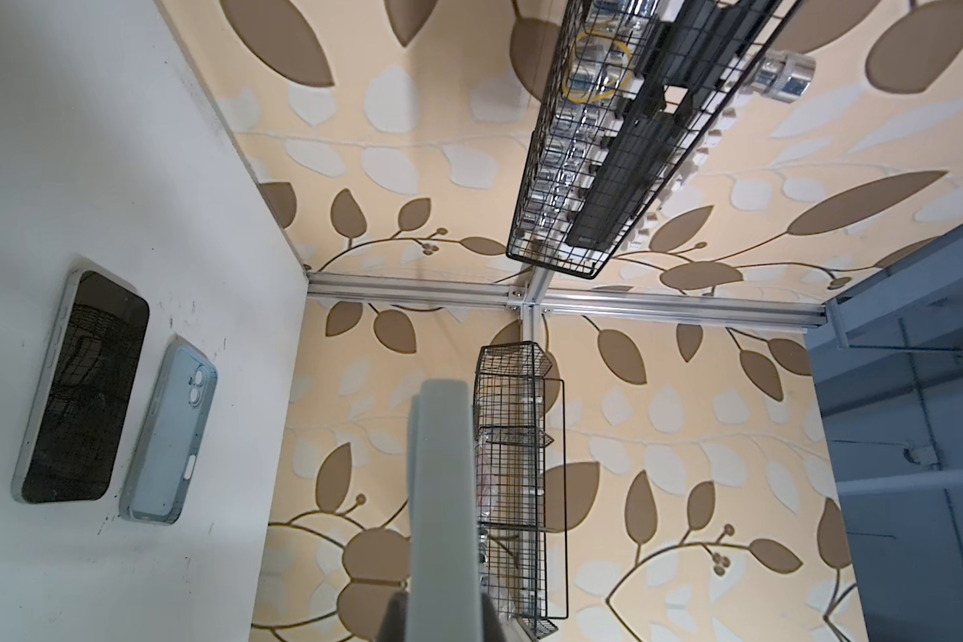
| gripper opening for the phone at [101, 320] | 0.064 m |
| the phone at [101, 320] observed depth | 0.317 m |
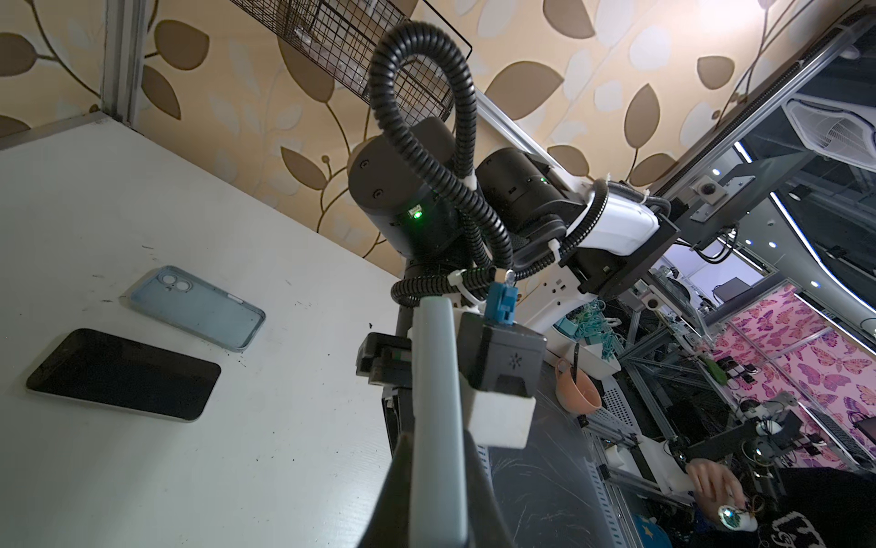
| gripper opening for the light blue case | 0.076 m |
| the light blue case observed depth | 0.419 m |
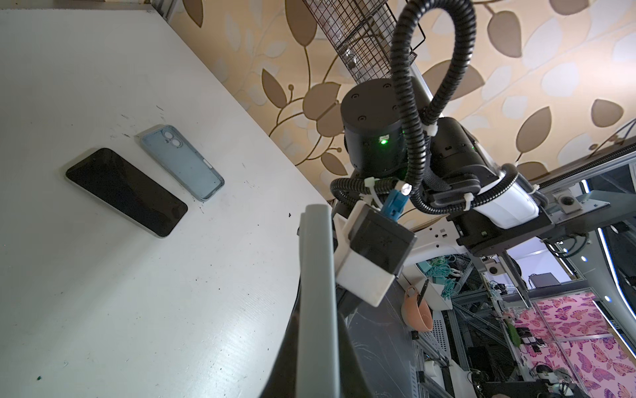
| the phone at [104, 174] observed depth | 0.327 m |
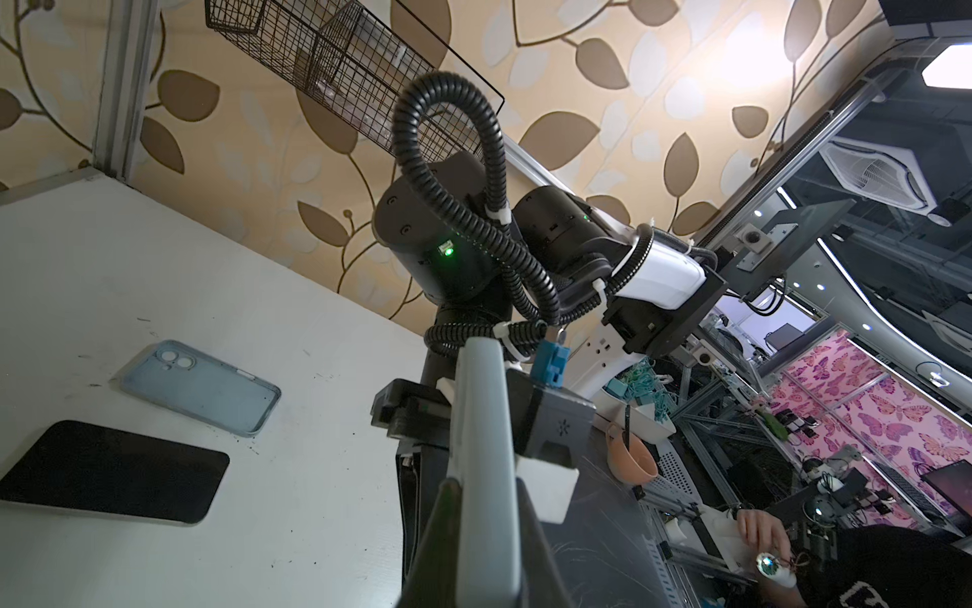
| the light blue case observed depth | 0.409 m |
